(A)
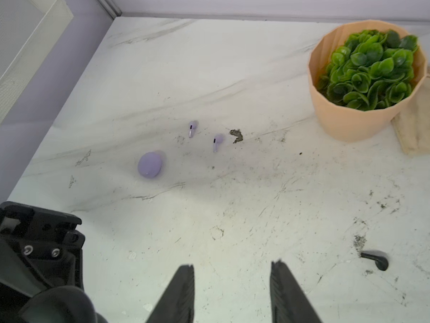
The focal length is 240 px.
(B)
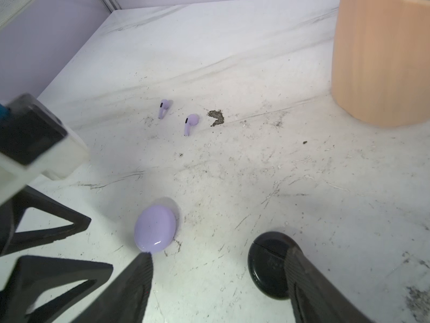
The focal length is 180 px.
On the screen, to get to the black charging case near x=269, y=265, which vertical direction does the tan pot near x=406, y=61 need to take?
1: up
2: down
2
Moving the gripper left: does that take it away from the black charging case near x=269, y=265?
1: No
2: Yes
2
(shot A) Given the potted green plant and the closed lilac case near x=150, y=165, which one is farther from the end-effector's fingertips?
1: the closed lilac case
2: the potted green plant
1
